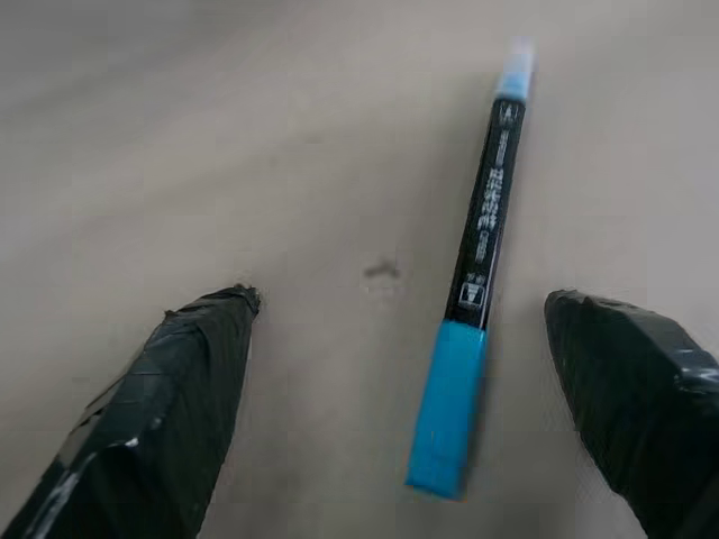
Which one is farther, camera-wise: pixel (x=655, y=510) or the light-blue-ended pen at (x=476, y=281)?
Answer:
the light-blue-ended pen at (x=476, y=281)
I'm trying to tell which is farther from the camera, pixel (x=506, y=372) or pixel (x=651, y=407).
Answer:
pixel (x=506, y=372)
How far away does pixel (x=456, y=364) sit from the point where this was shot? Roughly is fine.
Answer:
9 centimetres
Tell me how far into the scene pixel (x=284, y=253) sits, measured from the camera. Roughly is fine.
Answer:
11 centimetres
distance from camera to pixel (x=103, y=396)? Roughly is fine.
Answer:
6 centimetres
Give me the direct distance from pixel (x=506, y=372) to the light-blue-ended pen at (x=476, y=281). Roughly is fine.
Answer:
2 centimetres
If I'm looking through this camera, how far away is pixel (x=254, y=357)? Roughly is fine.
Answer:
10 centimetres
